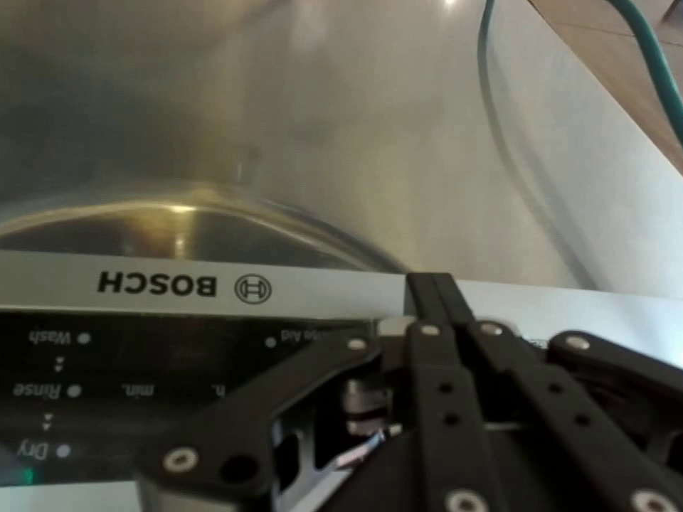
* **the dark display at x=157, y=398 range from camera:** 6 inches
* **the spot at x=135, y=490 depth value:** 3 inches
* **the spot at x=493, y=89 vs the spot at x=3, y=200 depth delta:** 6 inches
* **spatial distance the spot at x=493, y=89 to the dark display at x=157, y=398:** 12 inches
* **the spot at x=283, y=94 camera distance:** 12 inches
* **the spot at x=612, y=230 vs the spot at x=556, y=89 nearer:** the spot at x=612, y=230
